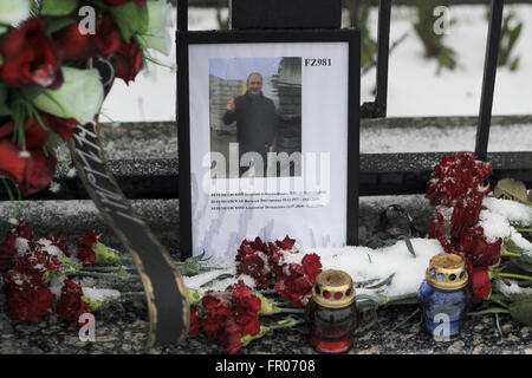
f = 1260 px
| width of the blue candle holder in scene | 0.07m |
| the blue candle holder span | 0.11m |
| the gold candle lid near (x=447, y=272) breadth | 0.05m |
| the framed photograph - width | 0.25m |
